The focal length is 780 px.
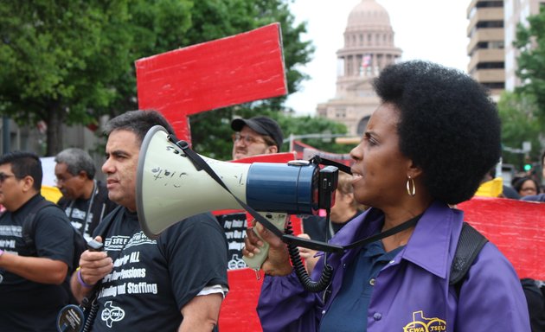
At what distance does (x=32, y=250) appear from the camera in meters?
4.64

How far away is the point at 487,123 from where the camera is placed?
89.9 inches

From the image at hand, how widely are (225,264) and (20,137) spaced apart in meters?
25.6

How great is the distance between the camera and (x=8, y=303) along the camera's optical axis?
4719mm

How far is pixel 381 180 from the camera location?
2369 mm

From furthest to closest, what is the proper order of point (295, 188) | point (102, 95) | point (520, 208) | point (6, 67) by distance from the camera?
point (102, 95), point (6, 67), point (520, 208), point (295, 188)

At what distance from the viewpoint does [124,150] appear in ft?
10.7

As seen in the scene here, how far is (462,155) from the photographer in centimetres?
227

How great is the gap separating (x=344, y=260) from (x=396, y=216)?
0.22 m

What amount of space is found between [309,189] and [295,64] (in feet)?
78.9

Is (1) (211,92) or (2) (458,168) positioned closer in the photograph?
(2) (458,168)

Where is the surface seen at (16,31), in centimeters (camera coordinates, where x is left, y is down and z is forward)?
(427, -224, 1303)

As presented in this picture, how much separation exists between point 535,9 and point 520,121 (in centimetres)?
952

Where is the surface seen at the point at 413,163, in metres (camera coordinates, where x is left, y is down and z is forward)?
(-0.42, -0.01, 2.34)

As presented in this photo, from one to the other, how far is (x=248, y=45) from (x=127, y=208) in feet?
5.47

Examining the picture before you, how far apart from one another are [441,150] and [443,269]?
360 millimetres

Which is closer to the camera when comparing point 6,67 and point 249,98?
point 249,98

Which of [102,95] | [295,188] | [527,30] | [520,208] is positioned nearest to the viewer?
[295,188]

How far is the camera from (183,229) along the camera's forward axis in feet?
10.1

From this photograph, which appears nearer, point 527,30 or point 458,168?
point 458,168

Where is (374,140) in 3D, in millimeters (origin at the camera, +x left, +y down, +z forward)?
(-310, -78, 2389)

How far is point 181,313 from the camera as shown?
122 inches

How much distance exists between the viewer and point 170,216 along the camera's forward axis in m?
2.46
